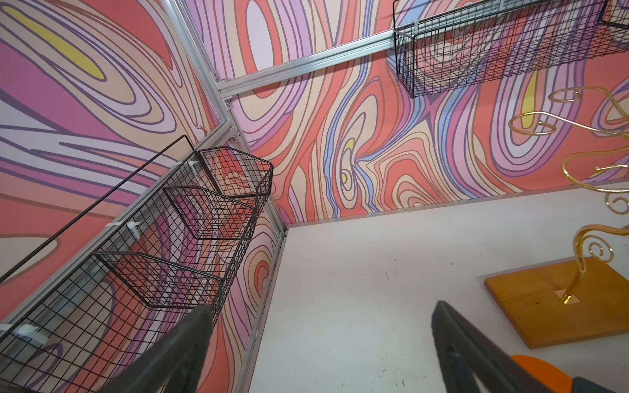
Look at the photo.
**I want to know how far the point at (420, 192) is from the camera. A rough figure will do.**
70cm.

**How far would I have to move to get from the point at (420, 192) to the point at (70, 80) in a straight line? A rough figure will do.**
79cm.

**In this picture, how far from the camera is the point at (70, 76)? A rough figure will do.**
28cm.

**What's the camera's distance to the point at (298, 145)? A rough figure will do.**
65cm.

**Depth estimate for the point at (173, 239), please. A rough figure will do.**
40cm.

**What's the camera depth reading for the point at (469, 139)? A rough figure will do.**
60cm.

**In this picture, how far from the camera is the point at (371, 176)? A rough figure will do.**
69cm.

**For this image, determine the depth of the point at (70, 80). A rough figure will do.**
28cm.

